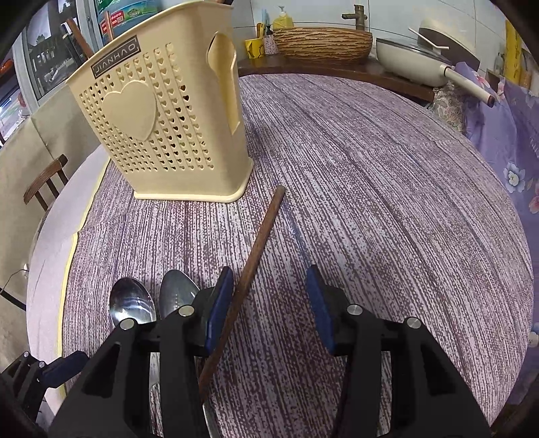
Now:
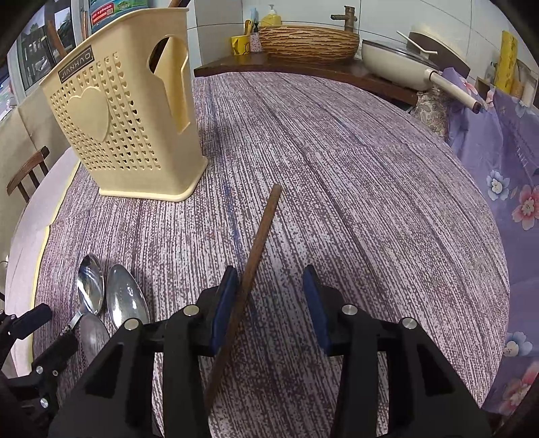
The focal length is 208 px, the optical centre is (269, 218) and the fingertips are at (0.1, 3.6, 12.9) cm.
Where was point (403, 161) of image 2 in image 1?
[434, 158]
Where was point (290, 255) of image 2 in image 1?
[352, 250]
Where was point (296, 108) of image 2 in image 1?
[328, 109]
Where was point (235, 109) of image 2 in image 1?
[269, 110]
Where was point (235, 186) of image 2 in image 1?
[287, 186]
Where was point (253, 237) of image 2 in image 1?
[315, 234]
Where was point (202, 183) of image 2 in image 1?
[252, 183]
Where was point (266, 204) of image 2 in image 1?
[322, 202]
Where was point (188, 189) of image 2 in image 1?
[239, 189]
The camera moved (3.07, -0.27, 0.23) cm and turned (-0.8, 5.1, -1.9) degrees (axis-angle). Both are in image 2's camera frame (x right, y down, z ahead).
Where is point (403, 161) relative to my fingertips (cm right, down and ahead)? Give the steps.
In image 1: (434, 158)
Lens distortion: too large to triangulate
Depth by eye ≈ 20.4 cm
Right of the camera ≈ 16.0 cm
Down from the camera ≈ -6.8 cm
Offset = (right, down, depth) − fingertips = (16.0, -6.8, 20.4) − (0.1, 3.6, 12.9) = (15.9, -10.4, 7.5) cm
Between the fingers? no
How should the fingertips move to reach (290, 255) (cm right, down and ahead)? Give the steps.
In image 1: (352, 250)
Lens distortion: too large to triangulate
Depth by eye ≈ 13.7 cm
Right of the camera = (x − centre x) × depth / focal length = (290 − 269) × 13.7 / 208 = 1.4 cm
Down from the camera = (y − centre y) × depth / focal length = (255 − 218) × 13.7 / 208 = 2.4 cm
Offset = (right, down, depth) − fingertips = (1.4, 2.4, 13.7) − (0.1, 3.6, 12.9) = (1.3, -1.2, 0.8) cm
Between the fingers? maybe
